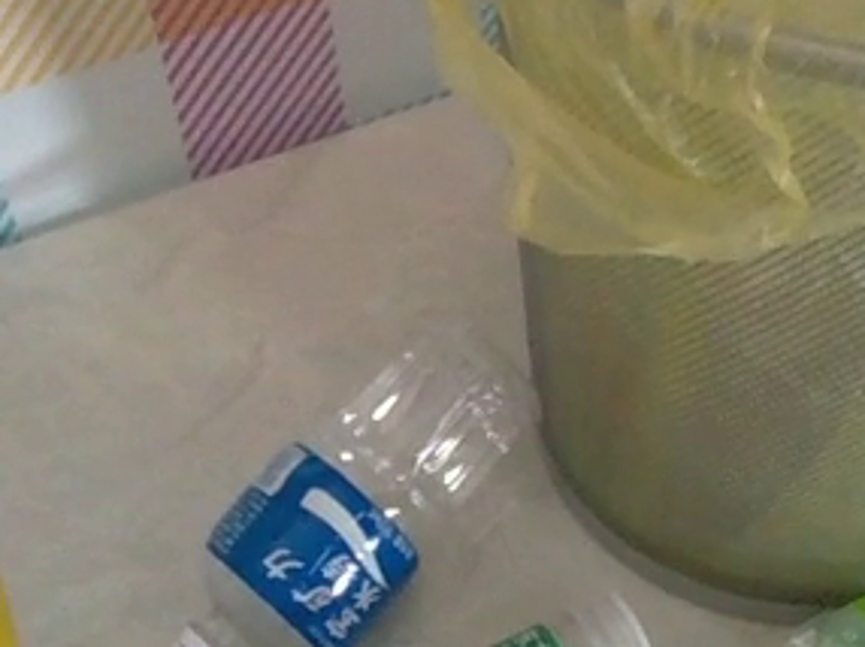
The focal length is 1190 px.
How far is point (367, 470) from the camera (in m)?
0.415
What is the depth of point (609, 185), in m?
0.294
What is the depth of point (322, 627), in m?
0.397
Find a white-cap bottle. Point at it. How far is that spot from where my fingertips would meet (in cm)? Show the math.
Where the fingertips would meet: at (604, 607), depth ≈ 9.3 cm
White-cap bottle: at (385, 494), depth ≈ 41.4 cm
Ahead = object depth − fingertip depth = 41.4 − 9.3 = 32.1 cm
Right of the fingertips ≈ -7.3 cm
Down from the fingertips ≈ 8.2 cm
Straight-line distance = √(ahead² + right² + down²) = √(32.1² + (-7.3)² + 8.2²) = 33.9 cm
